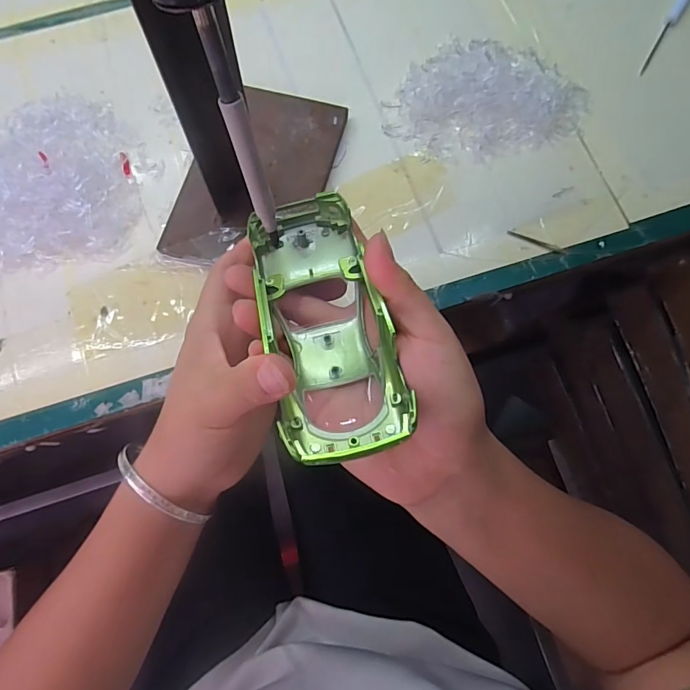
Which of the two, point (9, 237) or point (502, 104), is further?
point (502, 104)

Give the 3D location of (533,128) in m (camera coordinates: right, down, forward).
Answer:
(0.141, -0.164, 0.348)

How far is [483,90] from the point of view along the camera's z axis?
34.7 cm

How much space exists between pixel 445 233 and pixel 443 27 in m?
0.186

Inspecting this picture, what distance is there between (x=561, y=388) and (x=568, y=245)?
29.0 centimetres

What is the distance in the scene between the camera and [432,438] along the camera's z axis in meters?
0.191

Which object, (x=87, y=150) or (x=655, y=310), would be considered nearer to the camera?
(x=87, y=150)

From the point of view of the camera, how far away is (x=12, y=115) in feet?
1.088

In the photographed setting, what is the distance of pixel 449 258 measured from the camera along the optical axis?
1.073 ft

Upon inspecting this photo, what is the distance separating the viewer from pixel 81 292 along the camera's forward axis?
31.0 cm

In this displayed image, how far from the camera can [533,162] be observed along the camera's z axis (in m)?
0.346

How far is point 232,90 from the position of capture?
162 millimetres

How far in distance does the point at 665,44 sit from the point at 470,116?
0.170 meters

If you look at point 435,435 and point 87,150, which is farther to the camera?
point 87,150

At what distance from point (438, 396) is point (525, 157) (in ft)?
0.811

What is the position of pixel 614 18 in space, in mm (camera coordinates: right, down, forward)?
(218, -266, 378)

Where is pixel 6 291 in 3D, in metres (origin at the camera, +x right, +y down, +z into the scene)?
(-0.242, -0.038, 0.305)

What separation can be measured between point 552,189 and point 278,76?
227 mm

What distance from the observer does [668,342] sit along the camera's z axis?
1.381 ft

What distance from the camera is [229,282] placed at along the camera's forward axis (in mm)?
222

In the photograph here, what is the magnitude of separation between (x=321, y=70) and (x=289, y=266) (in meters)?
0.218

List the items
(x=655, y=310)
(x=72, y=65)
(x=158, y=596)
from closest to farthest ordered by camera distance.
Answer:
(x=158, y=596)
(x=72, y=65)
(x=655, y=310)

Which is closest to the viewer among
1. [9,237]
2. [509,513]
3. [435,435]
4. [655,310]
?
[435,435]
